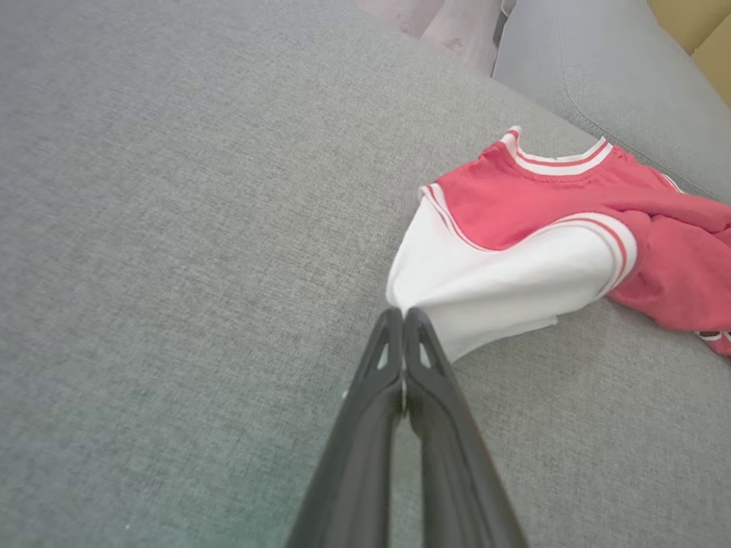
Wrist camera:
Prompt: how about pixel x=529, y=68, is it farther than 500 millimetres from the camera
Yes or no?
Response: yes

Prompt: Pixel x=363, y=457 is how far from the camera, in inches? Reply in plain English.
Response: The estimated depth of pixel x=363, y=457 from the camera is 2.4 inches.

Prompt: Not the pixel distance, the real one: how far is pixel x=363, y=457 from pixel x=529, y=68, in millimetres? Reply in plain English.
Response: distance from pixel x=363, y=457 to pixel x=529, y=68 is roughly 800 millimetres

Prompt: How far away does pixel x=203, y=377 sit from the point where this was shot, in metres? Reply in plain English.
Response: Pixel x=203, y=377 lies at roughly 0.130 metres from the camera.

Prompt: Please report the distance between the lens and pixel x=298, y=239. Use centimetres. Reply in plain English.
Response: The depth of pixel x=298, y=239 is 16.7 centimetres.

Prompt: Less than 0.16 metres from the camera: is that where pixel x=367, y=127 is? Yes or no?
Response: no

